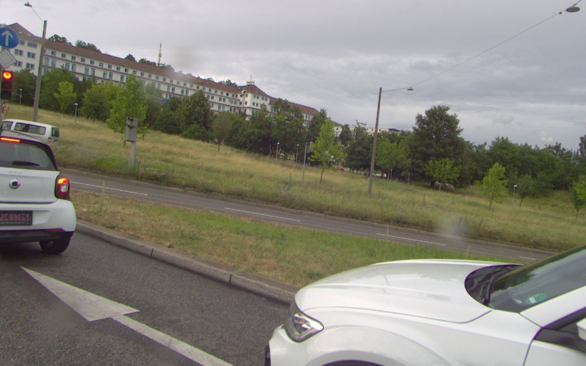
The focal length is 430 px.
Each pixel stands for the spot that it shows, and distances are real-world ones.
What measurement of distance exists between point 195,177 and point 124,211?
11073 mm

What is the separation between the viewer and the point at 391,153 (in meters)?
67.4

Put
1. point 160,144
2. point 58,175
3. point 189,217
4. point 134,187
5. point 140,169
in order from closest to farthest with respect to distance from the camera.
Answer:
point 58,175, point 189,217, point 134,187, point 140,169, point 160,144

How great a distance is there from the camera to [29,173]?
5295mm

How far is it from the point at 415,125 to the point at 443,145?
6.66 metres

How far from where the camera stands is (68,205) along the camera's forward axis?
573cm

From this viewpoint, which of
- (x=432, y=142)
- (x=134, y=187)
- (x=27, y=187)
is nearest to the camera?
(x=27, y=187)

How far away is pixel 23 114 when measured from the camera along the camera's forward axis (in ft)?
210

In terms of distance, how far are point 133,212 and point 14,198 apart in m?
5.38

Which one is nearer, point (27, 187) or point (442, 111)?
point (27, 187)

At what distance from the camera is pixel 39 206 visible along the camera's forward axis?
17.6 ft

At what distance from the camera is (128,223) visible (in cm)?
842

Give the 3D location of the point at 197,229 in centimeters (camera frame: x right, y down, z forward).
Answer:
(-192, 90, 879)

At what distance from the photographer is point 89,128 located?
211 ft

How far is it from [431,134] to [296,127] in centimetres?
2427

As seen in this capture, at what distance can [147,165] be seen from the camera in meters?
22.5

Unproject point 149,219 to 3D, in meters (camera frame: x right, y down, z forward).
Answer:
(-3.10, 0.76, 9.45)

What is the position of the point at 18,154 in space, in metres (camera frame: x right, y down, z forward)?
(-3.90, -0.40, 6.28)

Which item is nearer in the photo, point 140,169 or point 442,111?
point 140,169

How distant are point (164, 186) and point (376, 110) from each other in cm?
2696

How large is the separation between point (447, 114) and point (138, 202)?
70.4 m

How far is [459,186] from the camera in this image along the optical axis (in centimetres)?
7408

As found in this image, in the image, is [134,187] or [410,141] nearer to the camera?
[134,187]
